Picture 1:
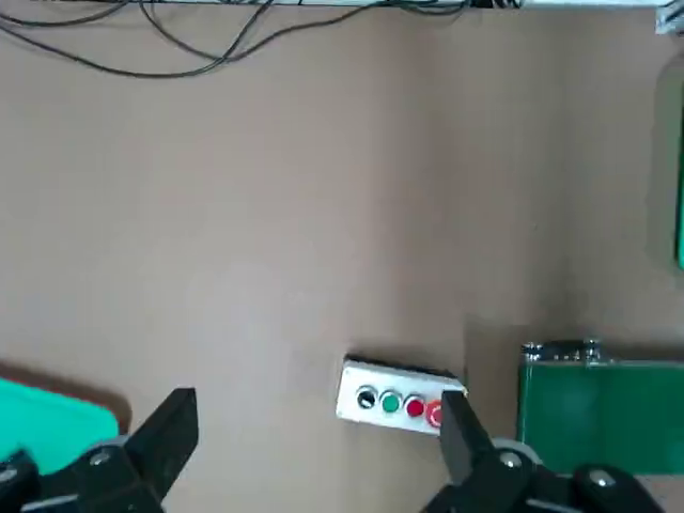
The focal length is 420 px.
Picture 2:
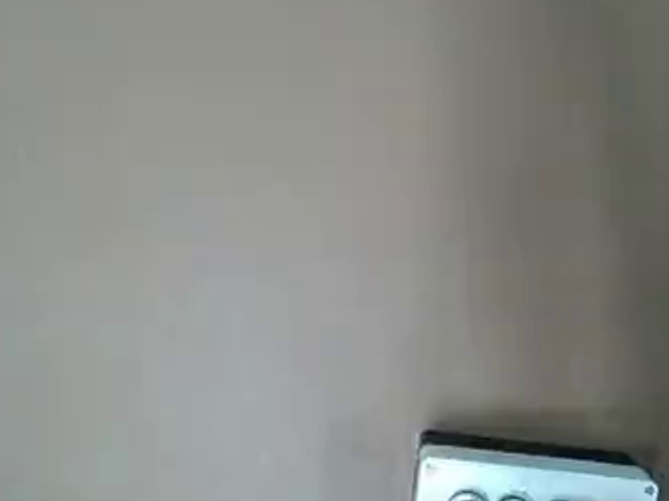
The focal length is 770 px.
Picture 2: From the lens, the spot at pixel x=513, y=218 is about 58.0 cm away.
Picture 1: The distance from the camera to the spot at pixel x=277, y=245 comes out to 62.0 cm.
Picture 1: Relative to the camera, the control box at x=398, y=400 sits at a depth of 55.2 cm.
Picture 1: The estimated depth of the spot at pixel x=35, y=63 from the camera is 61.0 cm.
